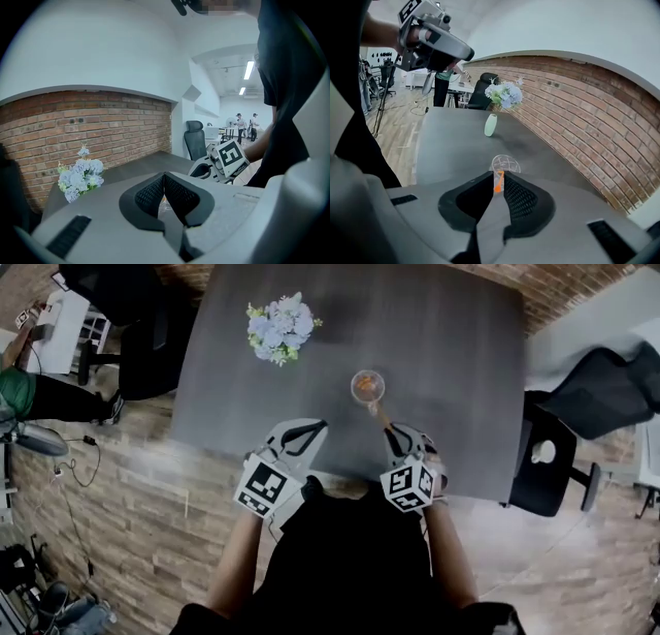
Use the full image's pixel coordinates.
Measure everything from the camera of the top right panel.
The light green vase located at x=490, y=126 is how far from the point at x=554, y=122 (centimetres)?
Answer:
approx. 49.7 centimeters
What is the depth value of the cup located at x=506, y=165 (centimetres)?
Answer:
approx. 28.6 centimeters
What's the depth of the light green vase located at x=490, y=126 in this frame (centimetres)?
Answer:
approx. 47.5 centimeters
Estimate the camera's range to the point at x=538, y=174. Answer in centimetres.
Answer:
approx. 36.0 centimeters
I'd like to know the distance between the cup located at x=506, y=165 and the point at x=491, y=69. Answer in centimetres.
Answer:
approx. 156.2 centimeters
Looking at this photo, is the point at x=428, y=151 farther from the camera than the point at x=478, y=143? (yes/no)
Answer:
no
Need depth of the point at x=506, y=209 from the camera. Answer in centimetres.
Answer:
approx. 20.7 centimeters
